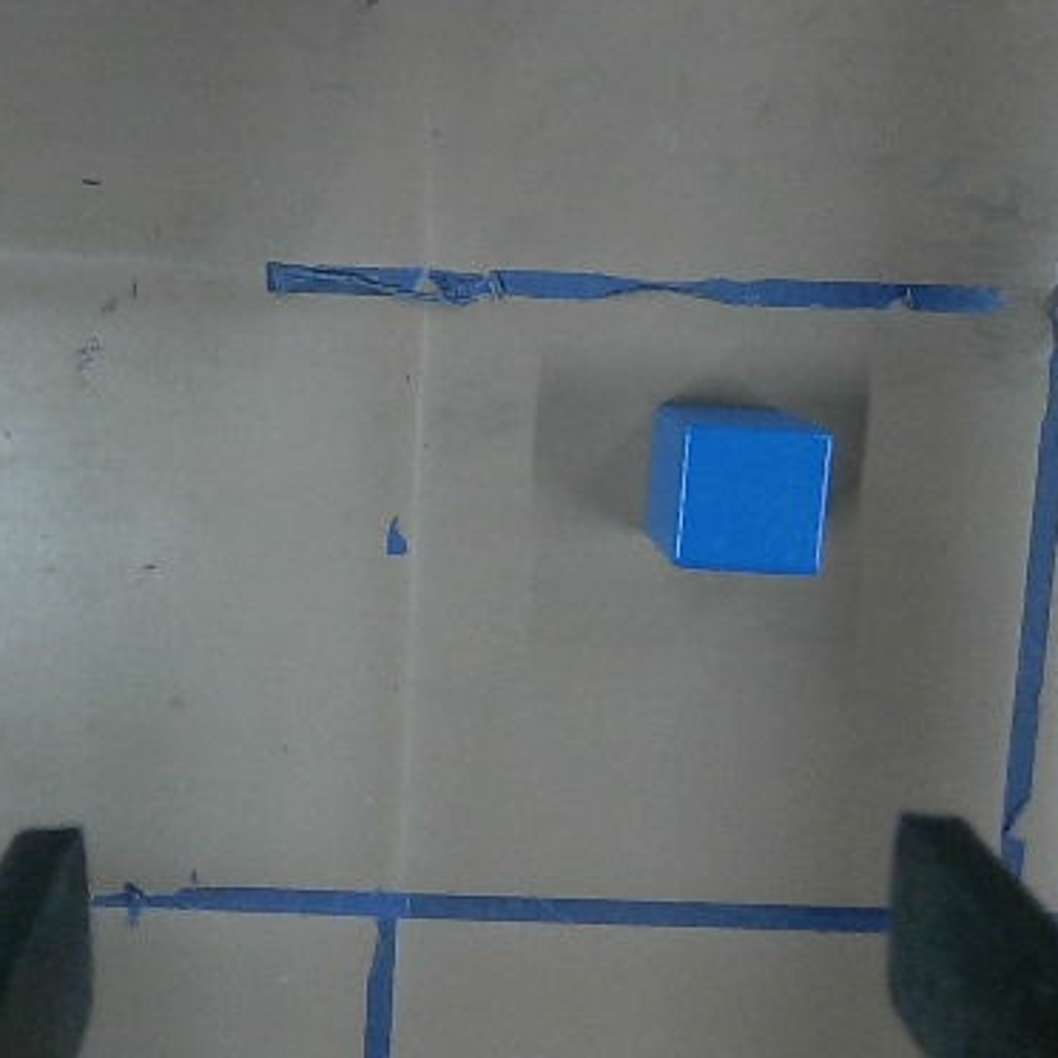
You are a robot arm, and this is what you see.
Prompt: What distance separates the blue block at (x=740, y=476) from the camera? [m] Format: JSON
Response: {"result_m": 0.436}

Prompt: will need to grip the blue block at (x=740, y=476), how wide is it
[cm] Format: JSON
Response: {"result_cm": 5.8}

